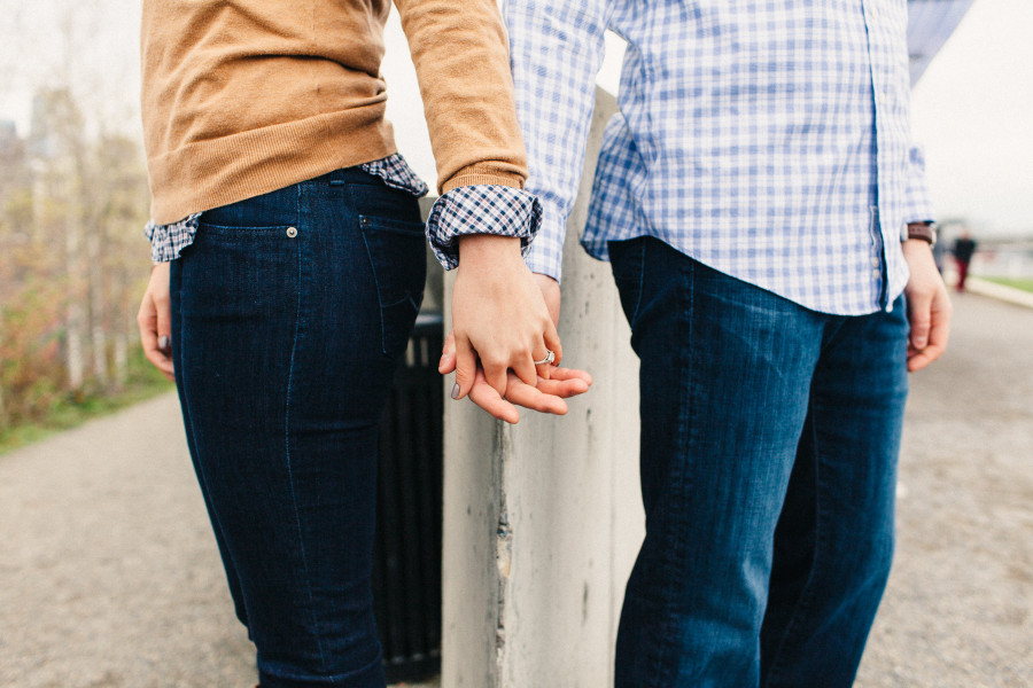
<question>How far apart are the stitched pocket @ (396, 274) and the shirt cuff @ (481, 218) in real space, point to point? Give it in cm. Roughly is fine. Don't use digits.</question>
<answer>fifteen centimetres</answer>
<question>What's the biggest dimension of the stitched pocket @ (396, 274)? Give it in cm. Roughly is fine. Don't use digits.</question>
<answer>fourteen centimetres</answer>
<question>depth of the shirt cuff @ (481, 218)
Give it in cm. Roughly is fine. Don't use digits.</question>
<answer>seventy-three centimetres</answer>
<question>I want to know how far the stitched pocket @ (396, 274) is from the camera. Give it in cm. Roughly is fine. Don't use digits.</question>
<answer>eighty-three centimetres</answer>
